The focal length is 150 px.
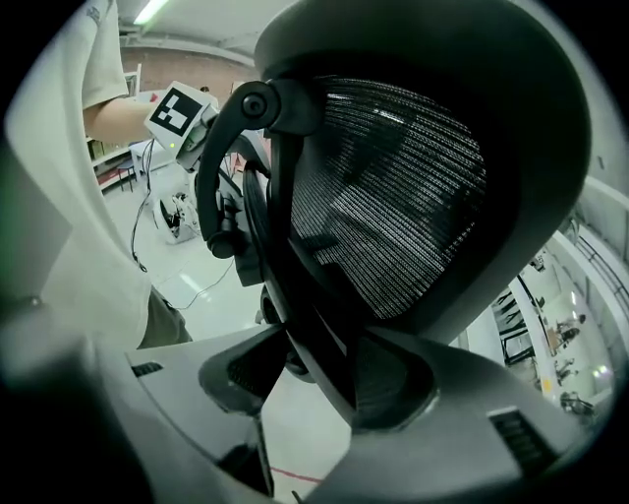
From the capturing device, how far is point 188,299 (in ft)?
2.853

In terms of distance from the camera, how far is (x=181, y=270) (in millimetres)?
976

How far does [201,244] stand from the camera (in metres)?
1.193

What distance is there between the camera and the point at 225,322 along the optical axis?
0.887 m

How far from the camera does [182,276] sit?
951 mm

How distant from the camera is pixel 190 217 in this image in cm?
108.7

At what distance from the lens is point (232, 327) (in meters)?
0.884

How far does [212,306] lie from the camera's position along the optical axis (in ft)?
3.010

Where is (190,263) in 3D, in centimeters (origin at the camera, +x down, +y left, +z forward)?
(9.8, 106.4, 104.2)

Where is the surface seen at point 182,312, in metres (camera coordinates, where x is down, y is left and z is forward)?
(0.431, 0.945, 0.801)

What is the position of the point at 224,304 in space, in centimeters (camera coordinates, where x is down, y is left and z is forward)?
(38.7, 66.6, 95.8)

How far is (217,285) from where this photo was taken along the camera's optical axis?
102.3 centimetres
